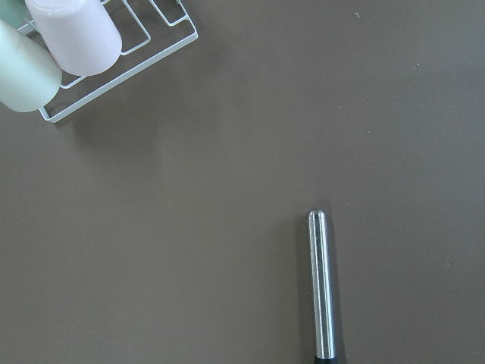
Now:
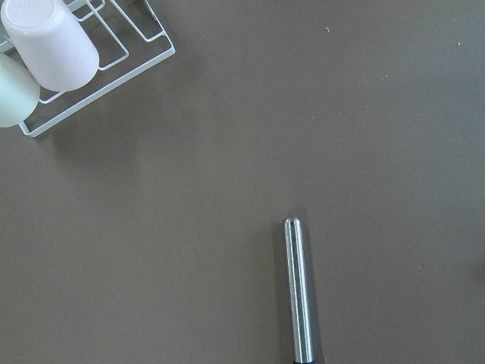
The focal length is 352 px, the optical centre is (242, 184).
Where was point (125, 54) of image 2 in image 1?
[147, 38]
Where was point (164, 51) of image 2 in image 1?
[186, 36]
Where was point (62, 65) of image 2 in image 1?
[85, 48]
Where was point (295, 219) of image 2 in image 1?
[320, 212]
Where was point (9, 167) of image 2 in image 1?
[29, 153]
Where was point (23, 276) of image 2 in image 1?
[42, 263]
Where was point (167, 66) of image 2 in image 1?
[190, 51]
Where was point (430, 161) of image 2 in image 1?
[463, 154]
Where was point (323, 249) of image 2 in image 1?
[347, 244]
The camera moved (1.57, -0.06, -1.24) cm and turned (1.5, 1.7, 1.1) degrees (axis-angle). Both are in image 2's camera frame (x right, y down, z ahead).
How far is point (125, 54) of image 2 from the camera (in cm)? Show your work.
Match in image 1: (147, 38)
Lens distortion: small
Without the rotation = (147, 38) rotated by (-1.5, -1.7, -1.1) degrees = (134, 49)
Shift in x = 134 − 125 = 9 px, too small to triangulate
Depth by eye ≈ 48.3 cm
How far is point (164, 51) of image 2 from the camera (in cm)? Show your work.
Match in image 1: (186, 36)
Lens distortion: small
Without the rotation = (186, 36) rotated by (-1.5, -1.7, -1.1) degrees = (173, 47)
Shift in x = 173 − 164 = 9 px, too small to triangulate
Depth by eye ≈ 48.2 cm
